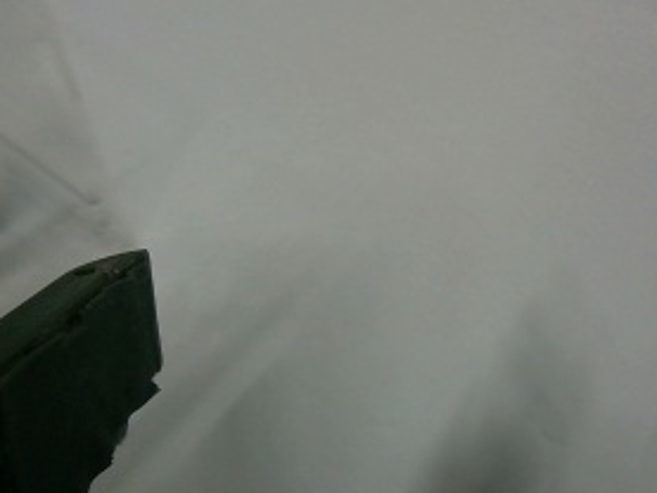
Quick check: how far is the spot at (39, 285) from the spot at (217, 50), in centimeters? Somewhere around 10.7 cm.
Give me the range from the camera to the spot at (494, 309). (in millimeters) 141 mm.
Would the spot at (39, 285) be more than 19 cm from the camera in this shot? No.
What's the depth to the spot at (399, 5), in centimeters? Somewhere near 22.5 cm.
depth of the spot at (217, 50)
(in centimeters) Somewhere near 19.4 cm.
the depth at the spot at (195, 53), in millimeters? About 191 mm.
